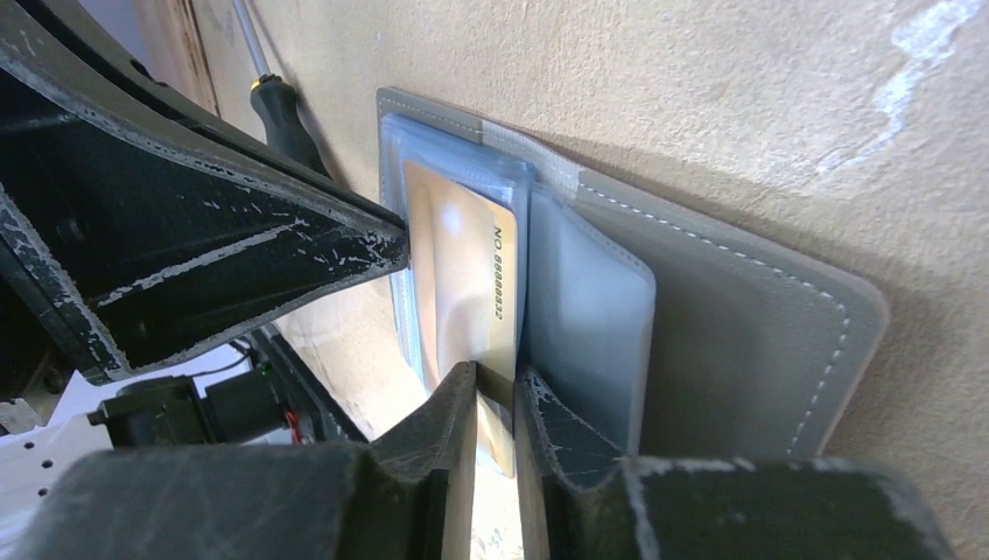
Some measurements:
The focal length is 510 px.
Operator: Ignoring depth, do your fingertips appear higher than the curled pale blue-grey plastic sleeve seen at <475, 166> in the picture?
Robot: No.
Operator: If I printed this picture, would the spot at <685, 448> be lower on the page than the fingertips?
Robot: Yes.
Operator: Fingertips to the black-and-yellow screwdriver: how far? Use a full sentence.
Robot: Distance from the claw tips to the black-and-yellow screwdriver is estimated at 17.4 centimetres.
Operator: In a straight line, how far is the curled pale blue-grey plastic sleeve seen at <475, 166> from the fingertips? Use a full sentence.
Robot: The separation between the fingertips and the curled pale blue-grey plastic sleeve seen at <475, 166> measures 6.1 centimetres.
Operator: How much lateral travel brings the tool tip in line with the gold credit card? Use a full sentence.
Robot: Measured sideways from the fingers, the position of the gold credit card is 0.9 centimetres to the left.
